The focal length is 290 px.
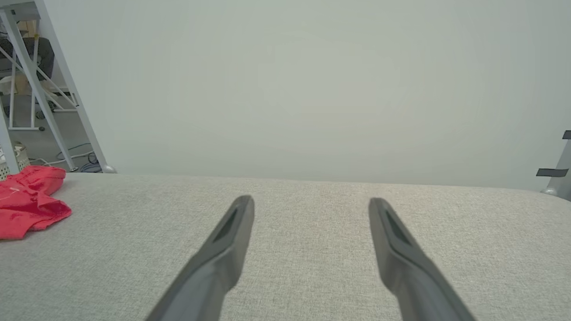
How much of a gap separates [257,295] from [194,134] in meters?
0.567

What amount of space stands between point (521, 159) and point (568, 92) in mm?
159

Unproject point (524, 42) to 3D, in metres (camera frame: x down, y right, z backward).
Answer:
(-0.222, 0.448, -0.517)

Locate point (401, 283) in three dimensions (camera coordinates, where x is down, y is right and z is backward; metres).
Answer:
(0.034, 0.032, -0.076)

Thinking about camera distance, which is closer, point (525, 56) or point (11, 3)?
point (525, 56)

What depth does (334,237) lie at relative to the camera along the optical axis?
340 mm

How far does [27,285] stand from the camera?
30.6 cm

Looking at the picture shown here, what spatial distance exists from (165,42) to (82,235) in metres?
0.462

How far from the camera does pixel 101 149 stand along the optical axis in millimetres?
855

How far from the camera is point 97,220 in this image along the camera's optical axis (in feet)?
1.323

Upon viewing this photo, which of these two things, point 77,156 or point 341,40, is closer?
point 341,40

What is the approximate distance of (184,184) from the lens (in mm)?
502

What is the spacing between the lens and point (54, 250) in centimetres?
35.2

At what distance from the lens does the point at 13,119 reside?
6.717 feet

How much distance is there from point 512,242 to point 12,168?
63.11 inches

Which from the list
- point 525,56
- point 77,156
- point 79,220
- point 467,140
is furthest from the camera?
point 77,156

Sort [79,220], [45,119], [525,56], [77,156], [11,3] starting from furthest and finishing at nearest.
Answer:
[45,119], [77,156], [11,3], [525,56], [79,220]

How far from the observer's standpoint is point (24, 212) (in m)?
0.399

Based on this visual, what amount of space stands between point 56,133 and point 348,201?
154.1 cm

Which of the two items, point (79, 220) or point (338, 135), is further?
point (338, 135)

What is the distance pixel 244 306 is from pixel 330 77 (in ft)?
1.627

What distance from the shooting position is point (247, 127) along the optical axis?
2.362 ft

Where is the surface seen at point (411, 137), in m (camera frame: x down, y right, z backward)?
(-0.052, 0.288, -0.644)
